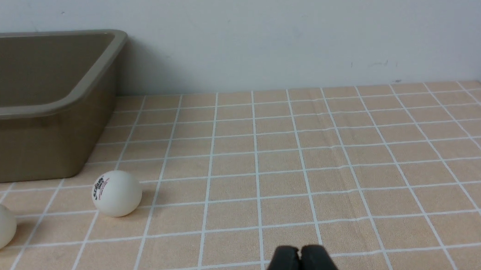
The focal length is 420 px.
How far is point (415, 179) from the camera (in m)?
0.404
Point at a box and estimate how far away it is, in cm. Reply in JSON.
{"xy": [42, 137], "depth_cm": 37.3}
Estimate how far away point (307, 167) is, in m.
0.426
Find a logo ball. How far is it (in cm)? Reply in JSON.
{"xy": [117, 192], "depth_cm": 34.9}
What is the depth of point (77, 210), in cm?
37.9
